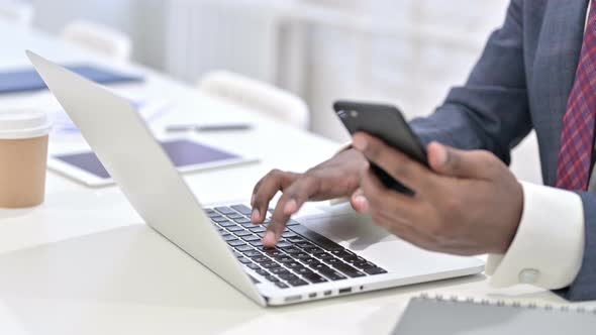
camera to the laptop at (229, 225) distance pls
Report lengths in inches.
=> Approx. 50.5 in
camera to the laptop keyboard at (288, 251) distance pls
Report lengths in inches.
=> Approx. 47.6 in
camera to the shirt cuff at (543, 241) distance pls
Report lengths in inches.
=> Approx. 44.1 in
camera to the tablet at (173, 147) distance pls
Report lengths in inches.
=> Approx. 66.0 in
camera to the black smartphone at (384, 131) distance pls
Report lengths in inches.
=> Approx. 40.0 in
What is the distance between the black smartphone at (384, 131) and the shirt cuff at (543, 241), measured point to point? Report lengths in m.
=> Approx. 0.189 m
